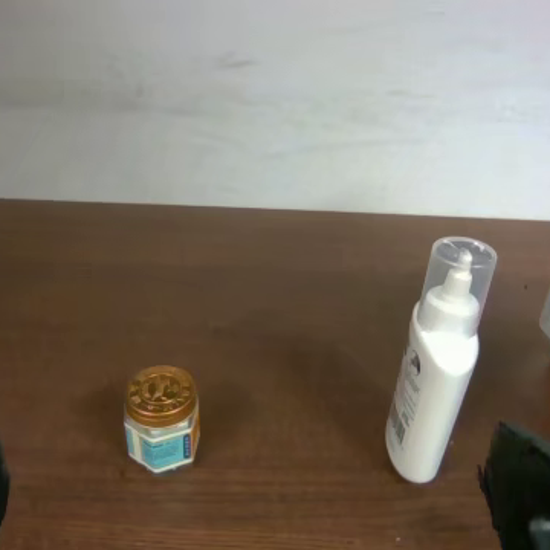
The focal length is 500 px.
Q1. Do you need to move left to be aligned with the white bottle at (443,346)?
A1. no

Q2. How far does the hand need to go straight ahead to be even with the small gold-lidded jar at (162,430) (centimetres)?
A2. about 13.2 centimetres

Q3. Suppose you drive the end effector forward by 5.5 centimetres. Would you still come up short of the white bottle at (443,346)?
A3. yes

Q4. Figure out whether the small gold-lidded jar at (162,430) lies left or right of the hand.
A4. left

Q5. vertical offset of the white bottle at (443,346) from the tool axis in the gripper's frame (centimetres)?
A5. 6.3 centimetres down

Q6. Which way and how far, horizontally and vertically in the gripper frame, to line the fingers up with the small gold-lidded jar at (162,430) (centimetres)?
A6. 4.7 centimetres to the left / 11.9 centimetres down

